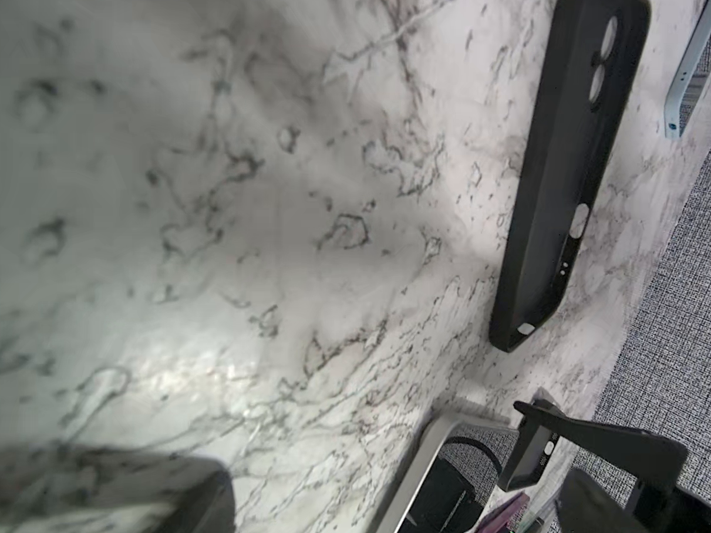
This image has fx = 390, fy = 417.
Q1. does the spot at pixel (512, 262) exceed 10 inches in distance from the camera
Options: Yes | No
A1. No

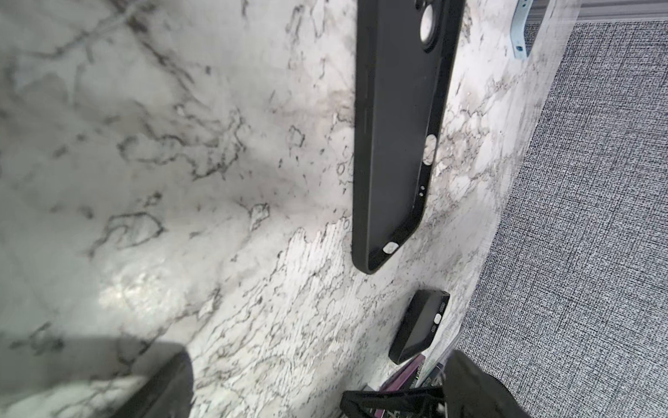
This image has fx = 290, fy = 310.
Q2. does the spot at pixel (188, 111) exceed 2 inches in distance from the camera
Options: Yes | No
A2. Yes

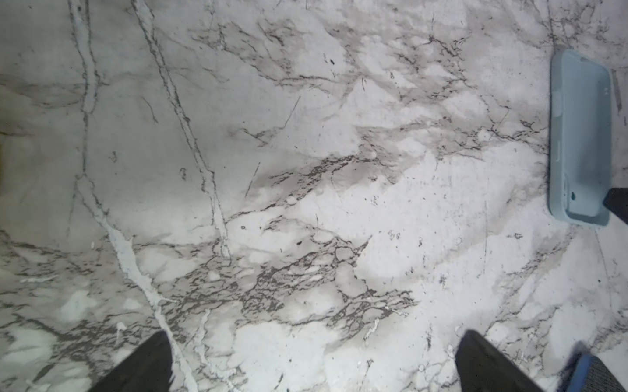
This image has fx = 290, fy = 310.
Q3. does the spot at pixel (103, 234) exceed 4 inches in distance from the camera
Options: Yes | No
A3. Yes

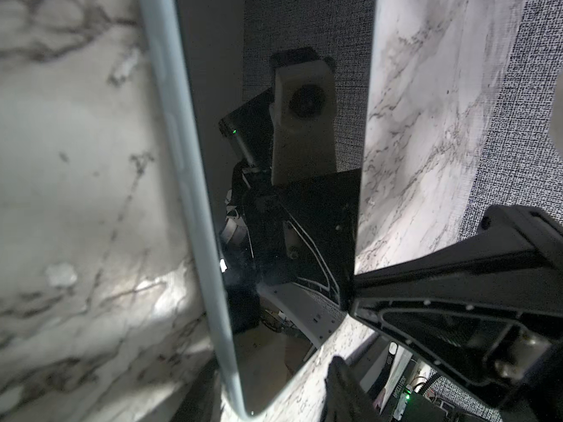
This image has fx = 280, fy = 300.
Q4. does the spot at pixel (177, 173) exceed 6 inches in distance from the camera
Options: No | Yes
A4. No

